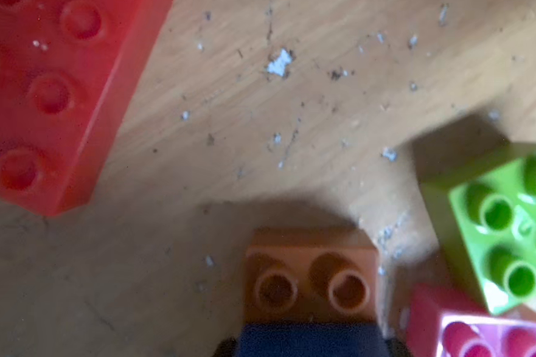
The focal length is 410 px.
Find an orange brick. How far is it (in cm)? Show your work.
Pixel: (311, 270)
Opposite edges: (245, 275), (376, 274)
Span in the image = √((376 − 245)² + (275 − 274)²) = 131 px
True span ≈ 2.9 cm
Depth = focal length × true span ÷ span in the image = 410 × 2.9 ÷ 131 = 9.1 cm
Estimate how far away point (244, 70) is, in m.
0.109
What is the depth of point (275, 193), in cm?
11.0
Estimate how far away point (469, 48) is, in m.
0.117
